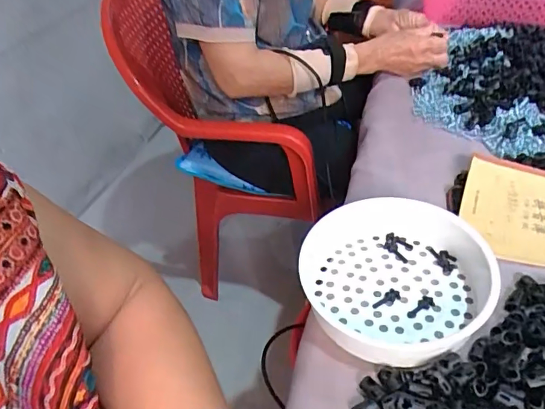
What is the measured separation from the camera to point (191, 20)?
26.16 inches

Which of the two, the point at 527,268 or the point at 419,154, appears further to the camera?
the point at 419,154

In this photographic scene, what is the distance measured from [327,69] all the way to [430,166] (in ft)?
0.754

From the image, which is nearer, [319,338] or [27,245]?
[27,245]

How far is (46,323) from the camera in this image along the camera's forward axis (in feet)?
0.818

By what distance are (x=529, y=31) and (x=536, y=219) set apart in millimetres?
421

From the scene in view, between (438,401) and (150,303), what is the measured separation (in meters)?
0.226

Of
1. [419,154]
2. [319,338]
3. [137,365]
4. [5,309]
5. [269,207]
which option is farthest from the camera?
[269,207]

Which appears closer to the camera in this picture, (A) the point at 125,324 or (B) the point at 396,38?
(A) the point at 125,324

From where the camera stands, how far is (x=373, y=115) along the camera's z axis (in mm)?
703

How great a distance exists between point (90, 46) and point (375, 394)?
1.428 meters

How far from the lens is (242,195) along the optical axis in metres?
0.888

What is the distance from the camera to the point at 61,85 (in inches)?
62.53

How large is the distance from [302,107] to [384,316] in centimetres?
49.2

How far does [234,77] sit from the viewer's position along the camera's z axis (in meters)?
0.698

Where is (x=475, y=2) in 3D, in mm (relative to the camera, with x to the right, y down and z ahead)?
(366, -362, 842)

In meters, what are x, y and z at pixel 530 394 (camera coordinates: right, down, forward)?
(0.179, 0.132, 0.326)

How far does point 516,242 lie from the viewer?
1.563ft

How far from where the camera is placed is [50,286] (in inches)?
9.91

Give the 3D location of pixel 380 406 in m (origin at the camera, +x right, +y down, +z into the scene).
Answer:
(0.082, 0.153, 0.354)

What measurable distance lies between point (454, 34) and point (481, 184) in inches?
14.87

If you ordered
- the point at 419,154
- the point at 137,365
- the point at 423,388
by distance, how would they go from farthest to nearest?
the point at 419,154 → the point at 423,388 → the point at 137,365

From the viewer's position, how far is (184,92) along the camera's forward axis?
2.915ft
